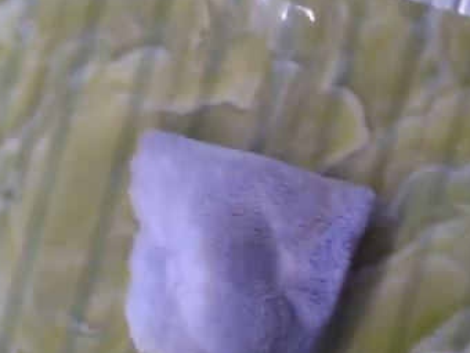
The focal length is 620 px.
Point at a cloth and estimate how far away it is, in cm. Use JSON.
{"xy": [252, 224], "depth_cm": 36.0}
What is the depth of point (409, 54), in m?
0.398
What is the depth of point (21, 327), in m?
0.395
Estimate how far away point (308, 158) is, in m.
0.397
